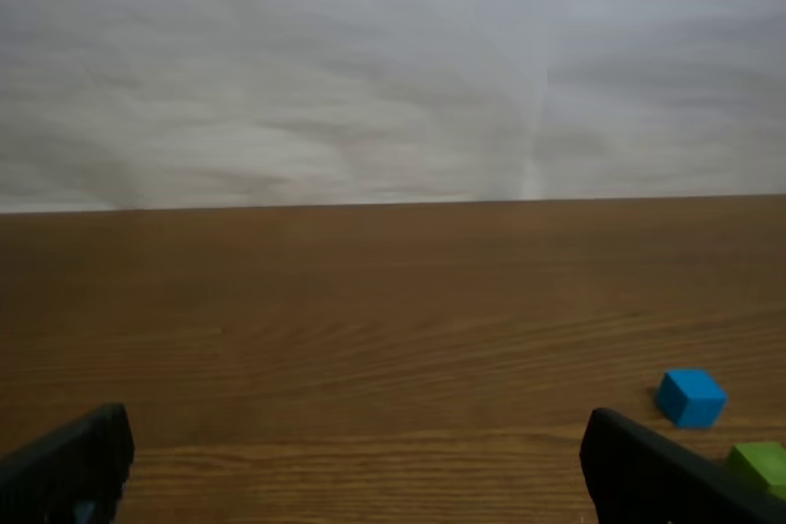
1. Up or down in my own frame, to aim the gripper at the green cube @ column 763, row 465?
Down.
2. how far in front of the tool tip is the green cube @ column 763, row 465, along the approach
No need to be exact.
About 0.12 m.
